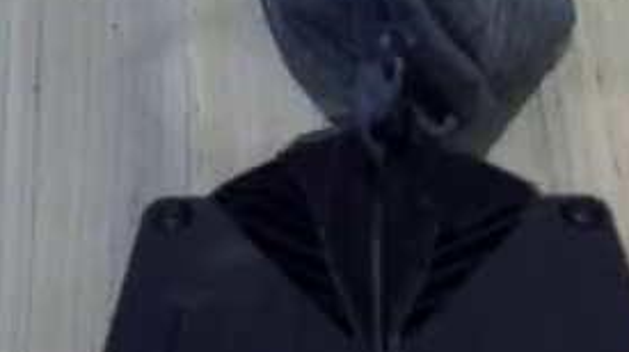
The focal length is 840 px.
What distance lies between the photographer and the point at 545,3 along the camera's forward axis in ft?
0.692

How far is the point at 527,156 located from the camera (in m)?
0.223

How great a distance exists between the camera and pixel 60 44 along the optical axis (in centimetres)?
24.7

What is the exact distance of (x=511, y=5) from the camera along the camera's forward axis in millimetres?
191

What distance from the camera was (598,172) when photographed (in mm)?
220

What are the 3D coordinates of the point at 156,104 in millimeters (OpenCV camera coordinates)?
(-44, -21, 239)

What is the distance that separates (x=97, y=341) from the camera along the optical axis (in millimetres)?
226

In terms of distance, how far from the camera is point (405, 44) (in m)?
0.190

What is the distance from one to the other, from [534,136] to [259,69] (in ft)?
0.258

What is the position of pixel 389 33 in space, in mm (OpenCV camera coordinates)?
(17, -33, 188)

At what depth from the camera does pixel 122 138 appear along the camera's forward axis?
0.780ft

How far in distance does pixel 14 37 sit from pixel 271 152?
0.085m

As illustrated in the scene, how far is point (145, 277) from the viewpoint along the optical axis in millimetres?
137

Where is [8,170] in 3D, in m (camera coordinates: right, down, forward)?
(-0.085, -0.002, 0.239)
